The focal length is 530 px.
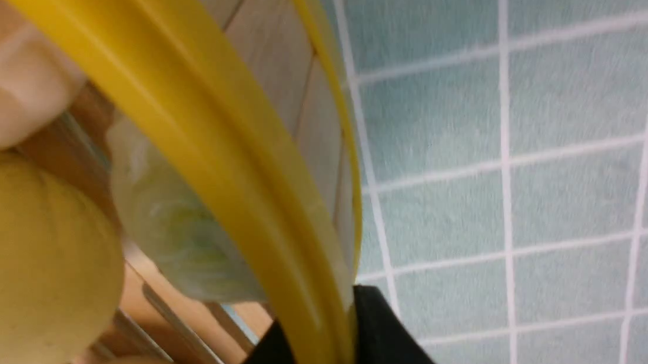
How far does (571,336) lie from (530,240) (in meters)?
0.06

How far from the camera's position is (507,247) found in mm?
203

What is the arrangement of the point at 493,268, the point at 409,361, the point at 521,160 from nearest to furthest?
the point at 409,361
the point at 521,160
the point at 493,268

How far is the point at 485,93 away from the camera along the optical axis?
168mm

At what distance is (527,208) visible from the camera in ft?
0.63

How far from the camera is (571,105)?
17.0 centimetres

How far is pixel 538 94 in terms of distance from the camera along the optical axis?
16.8cm

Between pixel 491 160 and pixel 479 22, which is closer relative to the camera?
pixel 479 22

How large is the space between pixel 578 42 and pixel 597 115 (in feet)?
0.09

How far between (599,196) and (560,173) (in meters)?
0.02

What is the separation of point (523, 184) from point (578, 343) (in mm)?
91

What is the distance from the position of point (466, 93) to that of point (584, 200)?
0.06m

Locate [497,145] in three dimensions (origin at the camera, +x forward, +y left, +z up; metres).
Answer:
(0.179, -0.058, 0.012)

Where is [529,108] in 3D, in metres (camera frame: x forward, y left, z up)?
(0.171, -0.065, 0.023)

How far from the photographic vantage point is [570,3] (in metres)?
0.15

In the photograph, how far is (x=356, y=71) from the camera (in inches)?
6.54

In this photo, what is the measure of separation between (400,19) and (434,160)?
0.165ft

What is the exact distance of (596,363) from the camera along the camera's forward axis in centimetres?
23.6

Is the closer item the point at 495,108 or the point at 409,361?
the point at 409,361

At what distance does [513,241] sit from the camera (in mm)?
201

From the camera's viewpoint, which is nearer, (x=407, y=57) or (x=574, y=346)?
(x=407, y=57)

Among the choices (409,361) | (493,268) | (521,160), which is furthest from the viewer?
(493,268)

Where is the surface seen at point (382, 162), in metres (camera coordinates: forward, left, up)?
(0.184, -0.020, 0.007)
